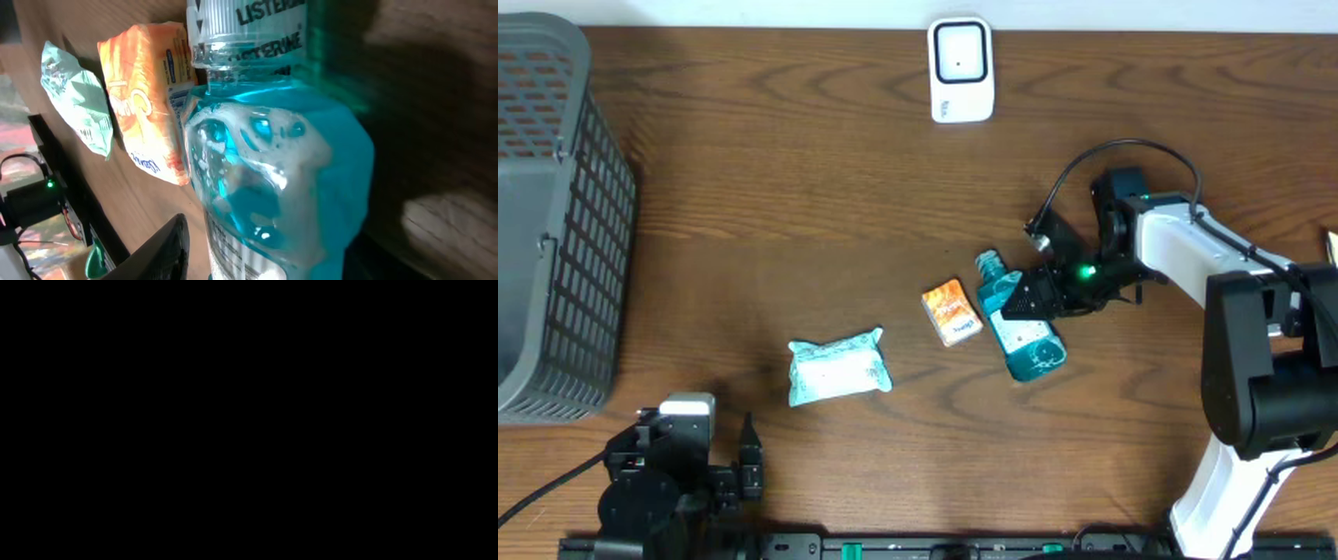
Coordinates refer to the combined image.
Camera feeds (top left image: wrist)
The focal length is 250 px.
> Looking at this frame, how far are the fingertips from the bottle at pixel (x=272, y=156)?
roughly 4.8 centimeters
